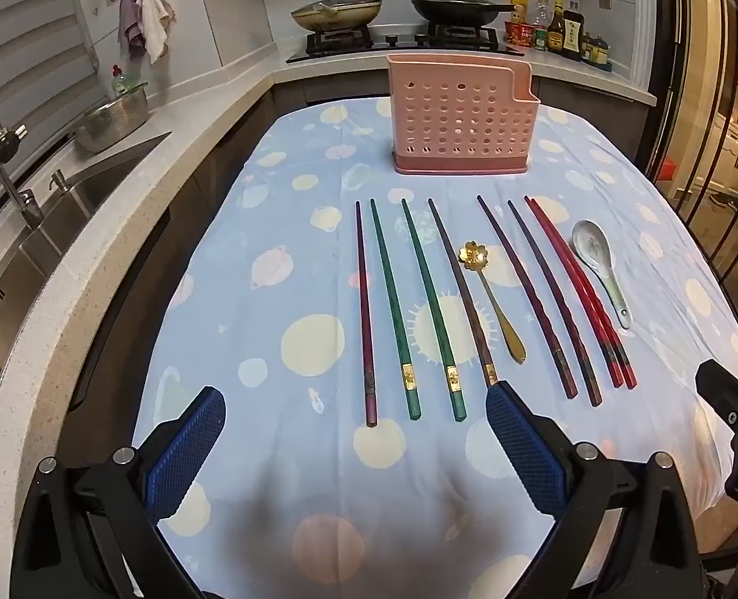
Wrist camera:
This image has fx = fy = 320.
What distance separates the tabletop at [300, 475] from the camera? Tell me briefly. Its depth is about 7.2 inches.
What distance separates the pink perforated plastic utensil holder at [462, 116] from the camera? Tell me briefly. Its depth is about 12.2 inches.
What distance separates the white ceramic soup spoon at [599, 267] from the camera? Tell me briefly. Its depth is about 10.4 inches.
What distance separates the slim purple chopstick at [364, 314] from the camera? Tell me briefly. Its depth is about 10.0 inches.
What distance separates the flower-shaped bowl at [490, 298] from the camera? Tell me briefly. Its depth is about 10.1 inches.
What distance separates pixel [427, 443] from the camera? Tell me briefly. Its depth is about 7.5 inches.
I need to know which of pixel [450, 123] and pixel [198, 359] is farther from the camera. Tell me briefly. The farther one is pixel [450, 123].
